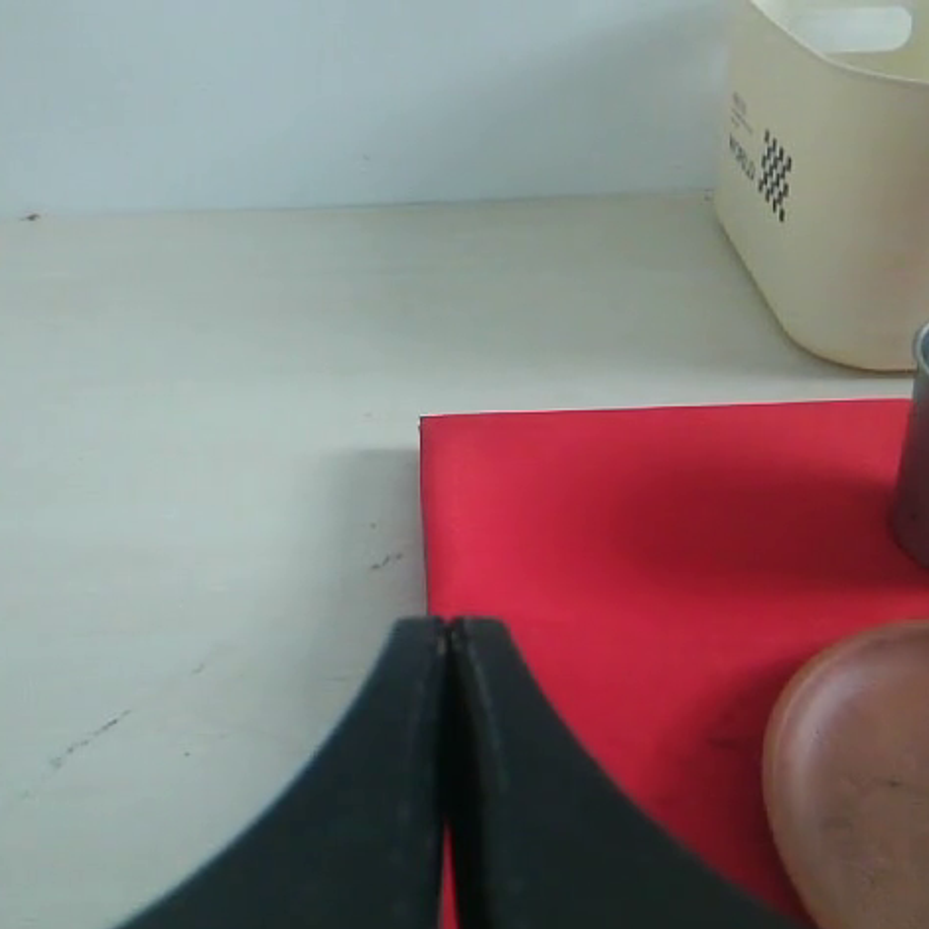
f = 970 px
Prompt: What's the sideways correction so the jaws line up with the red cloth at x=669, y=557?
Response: That's 3.3 in to the right.

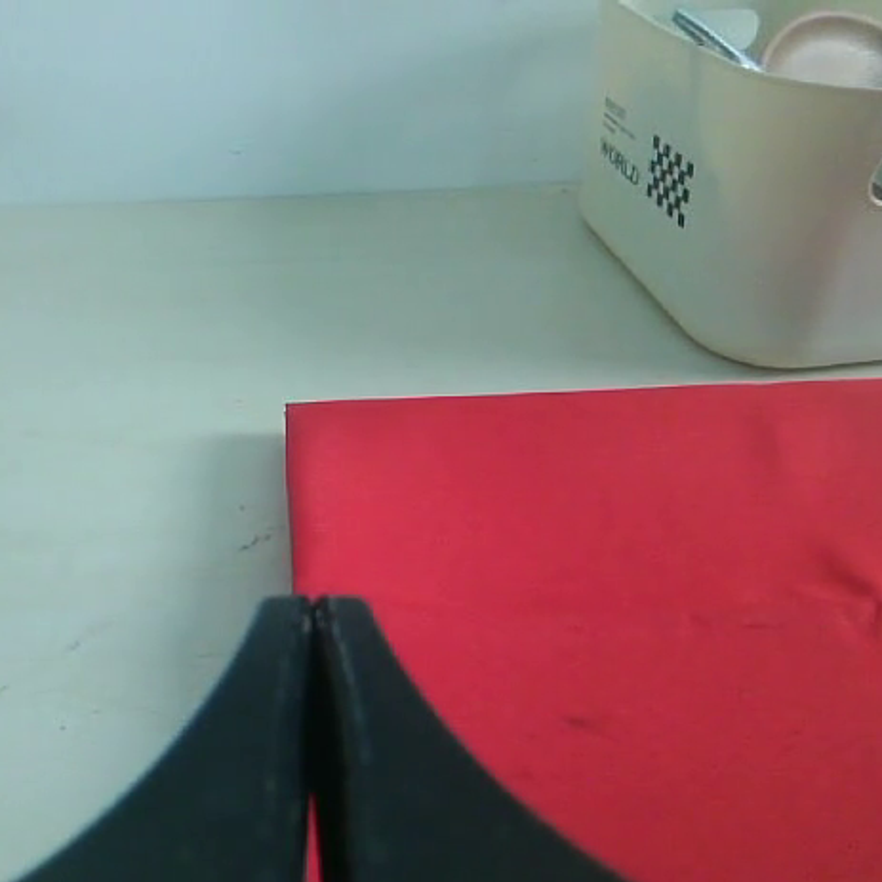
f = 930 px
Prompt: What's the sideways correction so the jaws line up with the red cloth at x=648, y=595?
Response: That's 4.8 in to the right.

